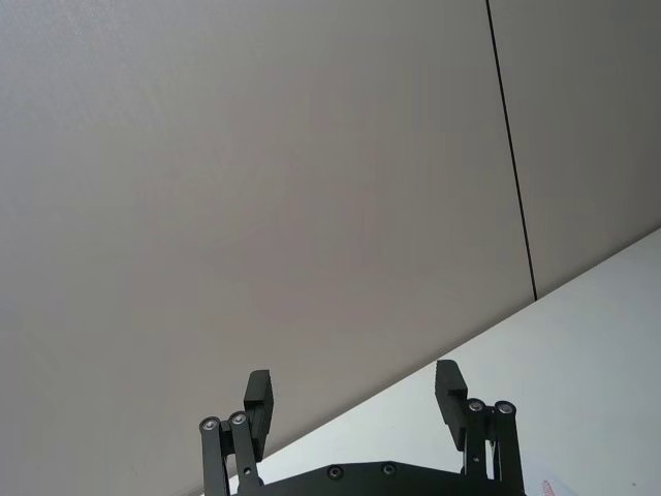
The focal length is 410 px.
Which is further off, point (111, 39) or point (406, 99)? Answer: Point (406, 99)
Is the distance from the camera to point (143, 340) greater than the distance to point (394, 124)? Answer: No
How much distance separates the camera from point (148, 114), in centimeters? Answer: Around 31.9cm
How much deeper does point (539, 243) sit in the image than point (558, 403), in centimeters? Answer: Around 17.0cm
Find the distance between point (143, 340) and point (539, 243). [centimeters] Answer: Around 48.1cm
